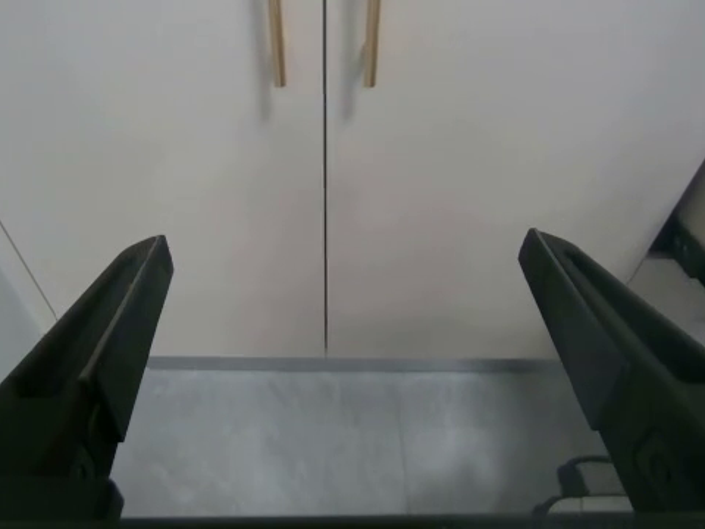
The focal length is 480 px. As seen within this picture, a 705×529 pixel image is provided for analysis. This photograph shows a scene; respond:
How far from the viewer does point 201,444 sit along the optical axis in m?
0.685

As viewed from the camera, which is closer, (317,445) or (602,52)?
(602,52)

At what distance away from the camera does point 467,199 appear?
19.91 inches

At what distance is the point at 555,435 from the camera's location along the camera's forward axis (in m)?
0.735

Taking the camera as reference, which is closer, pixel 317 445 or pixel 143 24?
pixel 143 24

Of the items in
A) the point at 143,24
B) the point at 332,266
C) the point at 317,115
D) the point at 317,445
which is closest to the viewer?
the point at 143,24

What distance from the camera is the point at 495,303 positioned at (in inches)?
24.49

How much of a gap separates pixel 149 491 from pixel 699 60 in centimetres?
78.1

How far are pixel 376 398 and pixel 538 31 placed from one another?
21.44 inches

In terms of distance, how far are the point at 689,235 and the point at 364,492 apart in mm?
508

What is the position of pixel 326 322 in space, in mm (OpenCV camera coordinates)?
(-35, 75, 625)

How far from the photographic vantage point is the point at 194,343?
640mm

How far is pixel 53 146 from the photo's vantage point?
42.9 cm

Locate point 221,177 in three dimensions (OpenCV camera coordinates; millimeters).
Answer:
(-130, -87, 464)

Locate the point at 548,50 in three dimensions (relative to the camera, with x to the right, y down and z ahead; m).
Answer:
(0.159, -0.175, 0.405)

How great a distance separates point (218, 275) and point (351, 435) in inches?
12.83

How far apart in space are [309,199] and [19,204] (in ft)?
1.000

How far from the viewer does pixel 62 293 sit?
22.10 inches

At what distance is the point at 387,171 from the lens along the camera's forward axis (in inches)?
18.64

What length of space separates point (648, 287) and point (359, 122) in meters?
0.437

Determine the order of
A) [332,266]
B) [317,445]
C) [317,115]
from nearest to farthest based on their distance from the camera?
1. [317,115]
2. [332,266]
3. [317,445]

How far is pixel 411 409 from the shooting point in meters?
0.745

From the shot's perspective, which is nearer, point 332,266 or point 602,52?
point 602,52
